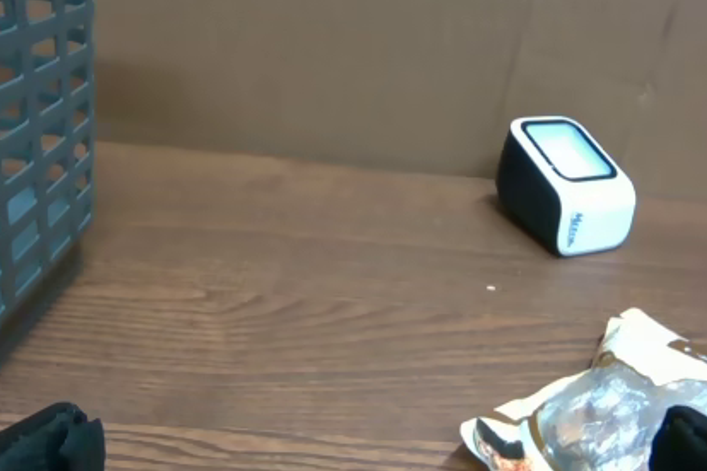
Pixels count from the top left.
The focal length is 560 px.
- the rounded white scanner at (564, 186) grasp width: 98 millimeters
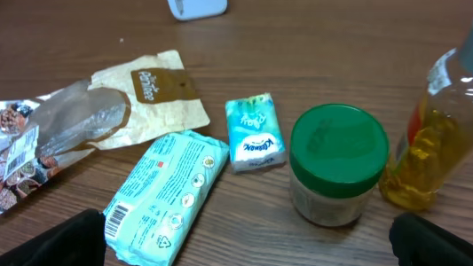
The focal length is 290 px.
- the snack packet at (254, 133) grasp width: 48 millimeters
